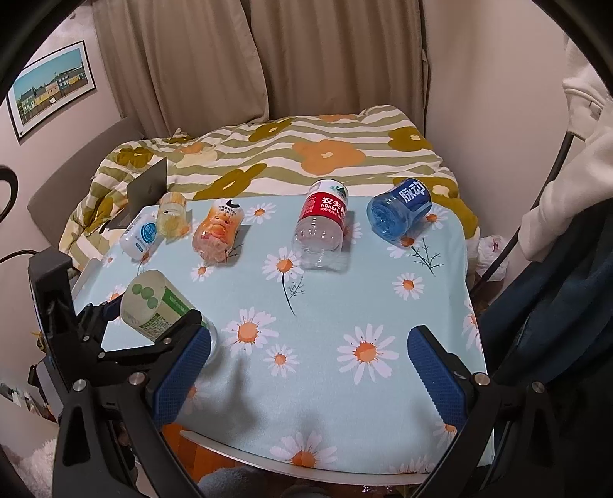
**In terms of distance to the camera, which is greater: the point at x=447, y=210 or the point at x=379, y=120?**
I think the point at x=379, y=120.

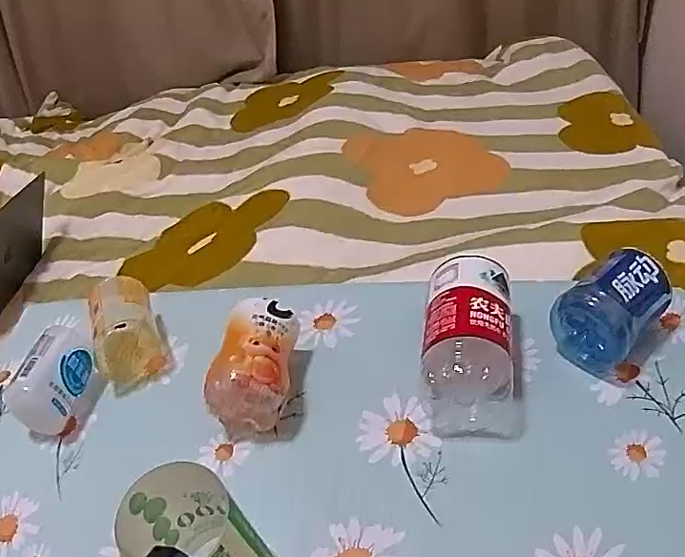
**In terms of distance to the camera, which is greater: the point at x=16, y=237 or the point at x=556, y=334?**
I think the point at x=16, y=237.

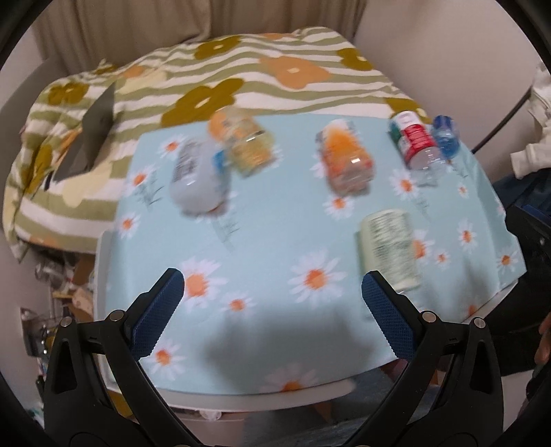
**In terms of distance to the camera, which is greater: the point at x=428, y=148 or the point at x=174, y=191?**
I think the point at x=428, y=148.

